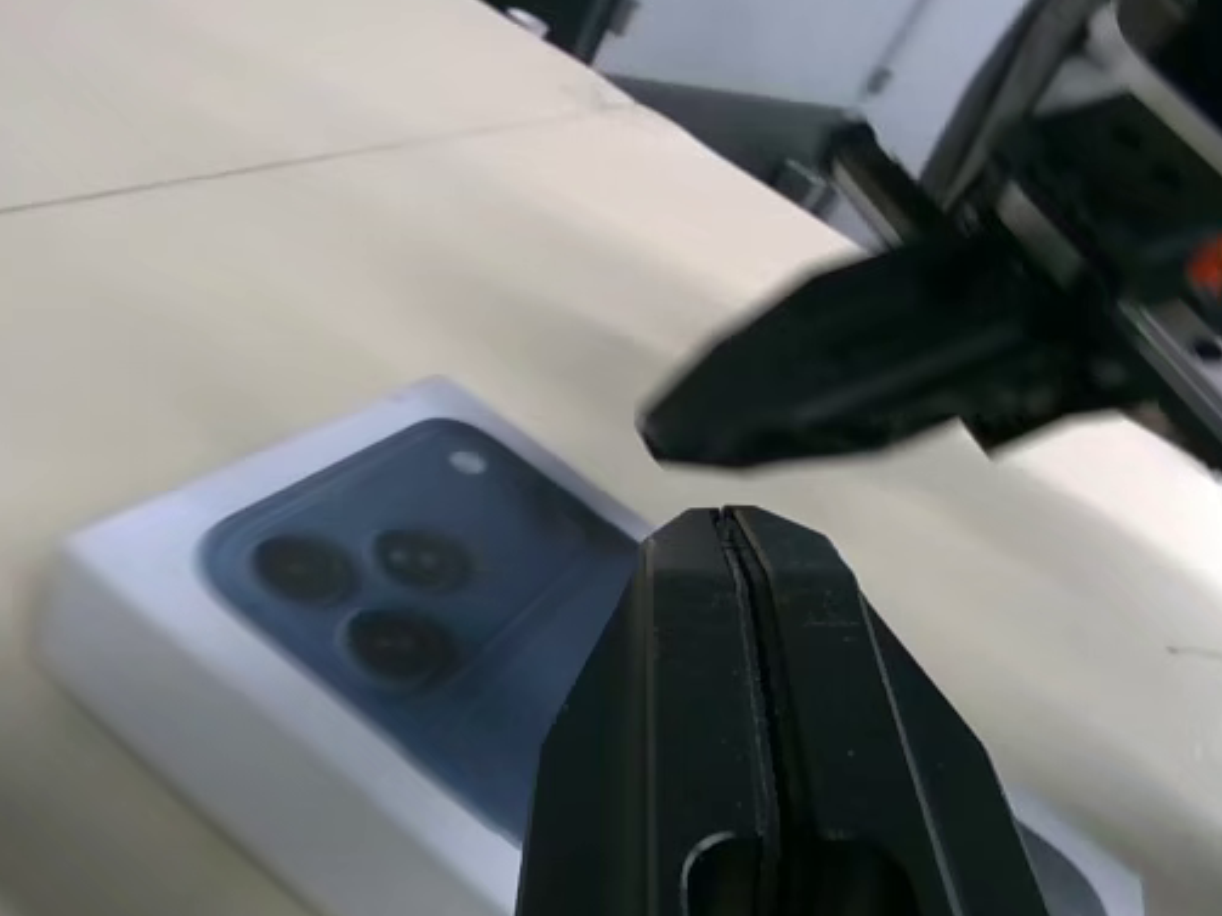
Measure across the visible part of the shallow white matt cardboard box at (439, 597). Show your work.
Physical size ≈ 9.0 cm
Edge pixels: (237, 840), (555, 459)
Size in pixels = √((555 - 237)² + (840 - 459)²) = 496 px
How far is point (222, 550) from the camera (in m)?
0.139
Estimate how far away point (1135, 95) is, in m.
0.167
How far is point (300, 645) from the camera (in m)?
0.132
